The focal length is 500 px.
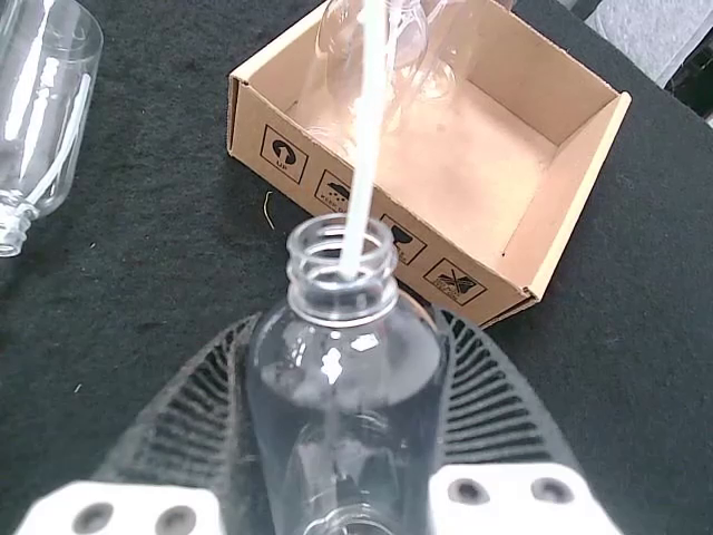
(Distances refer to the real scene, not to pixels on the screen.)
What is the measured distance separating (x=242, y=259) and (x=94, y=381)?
0.077 m

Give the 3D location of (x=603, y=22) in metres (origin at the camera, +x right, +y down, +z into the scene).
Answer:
(0.255, -0.243, 0.512)

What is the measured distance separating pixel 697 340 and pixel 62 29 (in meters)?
0.366

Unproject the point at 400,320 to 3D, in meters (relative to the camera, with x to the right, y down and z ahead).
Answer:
(0.011, 0.012, 0.109)

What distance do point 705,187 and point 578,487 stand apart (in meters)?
0.363

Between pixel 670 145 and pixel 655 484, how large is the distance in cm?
24.2

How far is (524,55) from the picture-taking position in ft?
0.974

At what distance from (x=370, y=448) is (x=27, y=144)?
176mm

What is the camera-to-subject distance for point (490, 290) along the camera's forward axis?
21.1 centimetres

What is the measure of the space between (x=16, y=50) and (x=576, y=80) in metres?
0.281

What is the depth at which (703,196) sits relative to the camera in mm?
351

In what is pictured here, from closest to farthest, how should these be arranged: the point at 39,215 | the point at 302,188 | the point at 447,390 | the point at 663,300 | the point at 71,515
the point at 71,515
the point at 447,390
the point at 39,215
the point at 302,188
the point at 663,300

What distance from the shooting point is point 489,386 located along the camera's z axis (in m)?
0.102

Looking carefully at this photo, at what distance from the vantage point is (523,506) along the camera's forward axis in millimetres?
74

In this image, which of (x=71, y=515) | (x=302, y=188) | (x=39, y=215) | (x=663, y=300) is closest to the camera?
(x=71, y=515)

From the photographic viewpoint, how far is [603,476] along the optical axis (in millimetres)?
238

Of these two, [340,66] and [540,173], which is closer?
[340,66]

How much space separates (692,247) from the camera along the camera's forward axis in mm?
325

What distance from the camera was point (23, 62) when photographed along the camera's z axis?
0.680 ft

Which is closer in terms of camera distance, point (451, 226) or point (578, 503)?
point (578, 503)

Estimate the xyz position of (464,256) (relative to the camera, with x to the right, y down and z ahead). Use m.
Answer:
(0.046, -0.002, 0.205)

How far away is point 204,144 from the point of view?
252 mm
